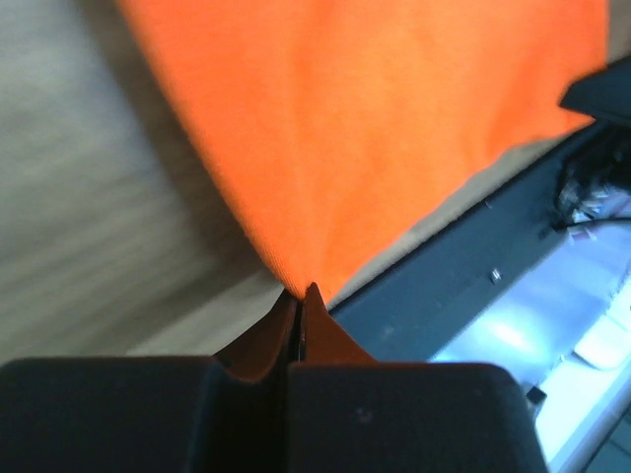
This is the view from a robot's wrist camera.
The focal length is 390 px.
* **closest between the spot at pixel (456, 26) and the spot at pixel (584, 401):** the spot at pixel (456, 26)
* **the spot at pixel (53, 307) depth (from camera):** 11.5 centimeters
* **the spot at pixel (231, 211) farther than the spot at pixel (516, 423) by:** 9.8 centimeters
* **depth reading for the spot at pixel (265, 301):** 17.0 centimeters
* **measured distance the spot at pixel (449, 111) to the spot at pixel (456, 26):** 3.4 centimeters
